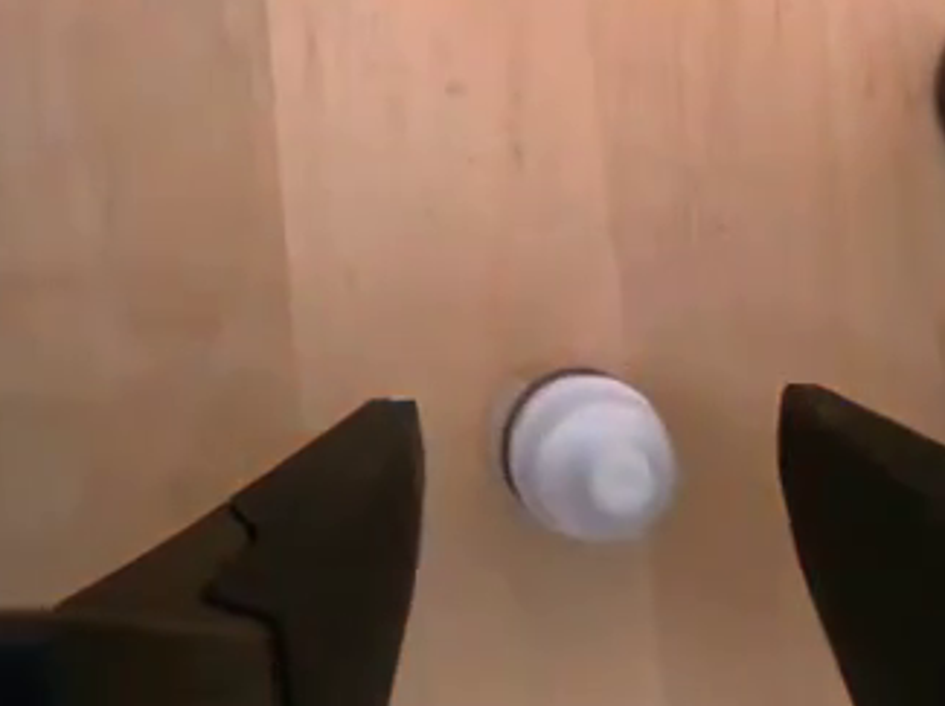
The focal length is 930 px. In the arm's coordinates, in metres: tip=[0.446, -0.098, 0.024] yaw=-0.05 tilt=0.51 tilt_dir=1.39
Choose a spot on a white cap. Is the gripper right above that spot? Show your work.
White cap: pixel (591, 454)
Going straight down, the gripper lands at: (609, 418)
Offset right in the picture ~ -0.004 m
Offset up in the picture ~ -0.004 m
Picture right, in the arm's axes = (cos(yaw), sin(yaw)) = (cos(-0.05), sin(-0.05)) = (0.999, -0.050)
Picture up, in the arm's axes = (-sin(yaw), cos(yaw)) = (0.050, 0.999)
Move = offset right * picture right + offset up * picture up = -0.004 * (0.999, -0.050) + (-0.004) * (0.050, 0.999) = (-0.004, -0.004) m
Target = tip + move = (0.446, -0.098) + (-0.004, -0.004) = (0.442, -0.102) m
Distance to move = sqrt((-0.004)**2 + (-0.004)**2) = 0.006 m
Lined up (within 0.02 m)? 0.006 < 0.02, so yes
